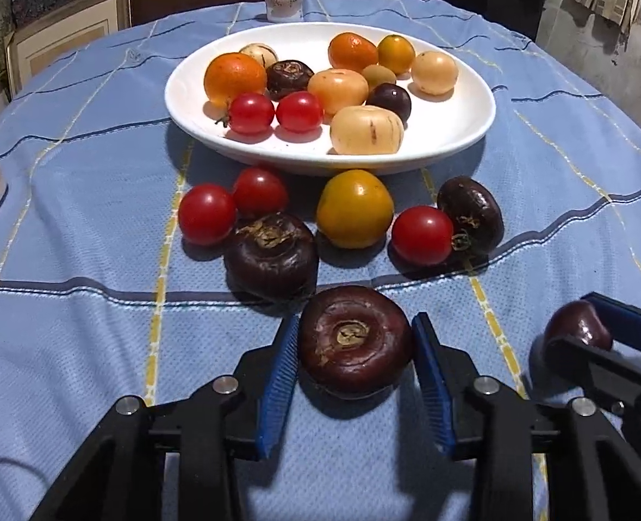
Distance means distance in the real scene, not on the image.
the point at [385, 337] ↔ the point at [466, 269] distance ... 77 millimetres.
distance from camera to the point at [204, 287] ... 156 millimetres.
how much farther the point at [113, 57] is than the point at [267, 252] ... 222 millimetres.
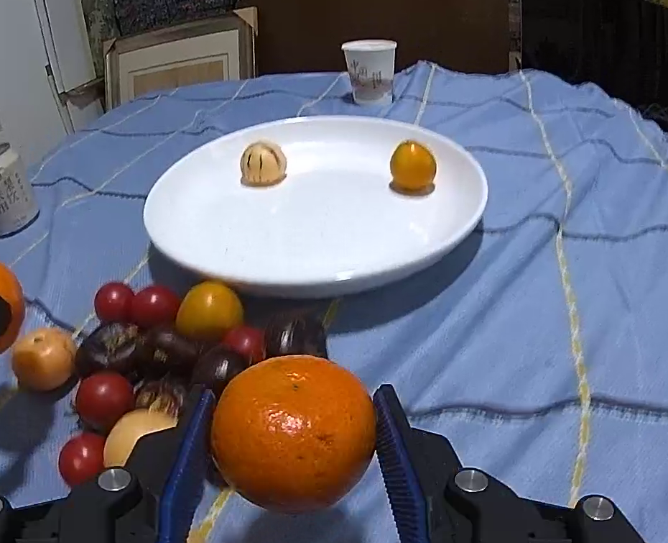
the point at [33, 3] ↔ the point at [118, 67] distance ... 450 millimetres.
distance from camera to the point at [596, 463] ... 162 millimetres.
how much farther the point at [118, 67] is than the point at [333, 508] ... 1281 millimetres.
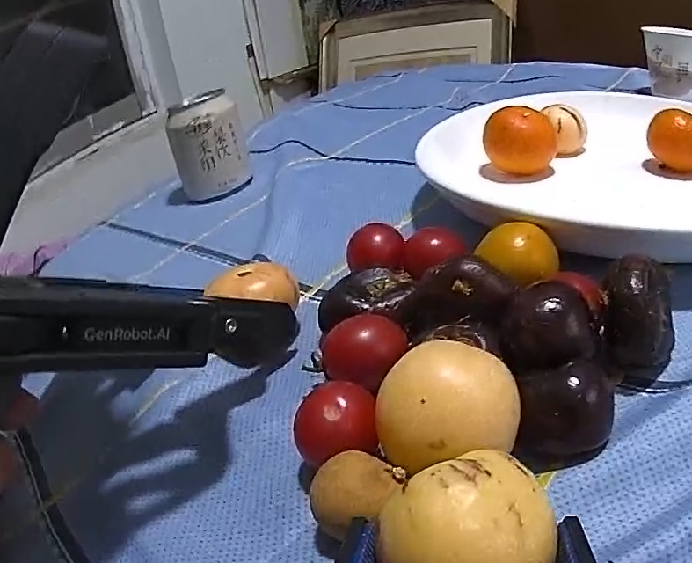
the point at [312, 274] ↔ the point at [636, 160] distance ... 231 millimetres.
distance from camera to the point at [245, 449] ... 190 millimetres.
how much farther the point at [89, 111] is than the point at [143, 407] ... 1137 millimetres.
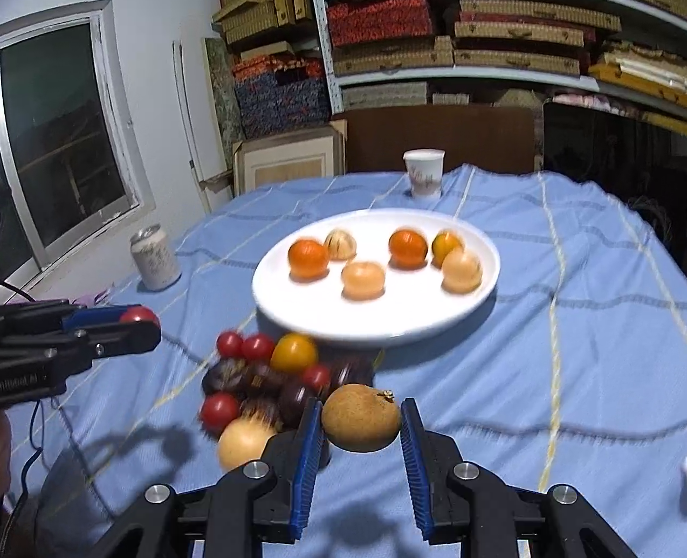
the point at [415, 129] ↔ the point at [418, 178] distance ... 910 millimetres.
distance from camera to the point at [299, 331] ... 261 millimetres.
